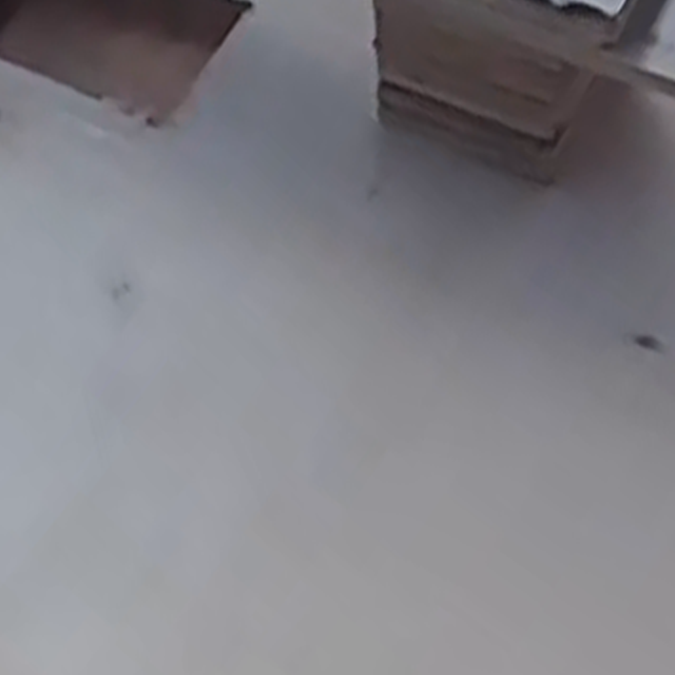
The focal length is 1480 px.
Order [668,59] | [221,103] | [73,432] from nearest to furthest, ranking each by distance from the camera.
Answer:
[668,59] < [73,432] < [221,103]

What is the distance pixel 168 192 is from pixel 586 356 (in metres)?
0.206

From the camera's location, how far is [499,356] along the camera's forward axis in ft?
2.122

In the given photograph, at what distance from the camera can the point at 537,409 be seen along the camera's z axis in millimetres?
633

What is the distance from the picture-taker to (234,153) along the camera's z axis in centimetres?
69.5

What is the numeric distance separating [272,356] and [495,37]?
0.167m

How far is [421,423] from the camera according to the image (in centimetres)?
63.8

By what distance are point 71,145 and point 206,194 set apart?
75 millimetres

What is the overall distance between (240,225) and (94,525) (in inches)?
6.02

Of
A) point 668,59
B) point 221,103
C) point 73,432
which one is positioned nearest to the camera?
point 668,59

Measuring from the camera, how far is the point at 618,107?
608 mm

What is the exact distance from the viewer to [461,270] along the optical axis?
0.665 metres

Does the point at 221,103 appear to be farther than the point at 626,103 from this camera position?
Yes

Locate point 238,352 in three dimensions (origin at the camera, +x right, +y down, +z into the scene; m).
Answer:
(-0.044, 0.007, 0.654)

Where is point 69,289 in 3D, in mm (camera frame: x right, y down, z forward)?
(-121, -21, 669)

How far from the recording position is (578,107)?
0.620 metres

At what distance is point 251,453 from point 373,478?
2.13 inches

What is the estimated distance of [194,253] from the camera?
670 millimetres

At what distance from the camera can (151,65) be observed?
785 millimetres

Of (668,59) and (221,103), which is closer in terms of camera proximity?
(668,59)

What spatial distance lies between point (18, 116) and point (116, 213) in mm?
80

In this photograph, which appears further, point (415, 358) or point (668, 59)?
point (415, 358)

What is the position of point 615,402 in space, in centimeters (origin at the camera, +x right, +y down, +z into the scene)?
(11.8, 2.8, 62.6)
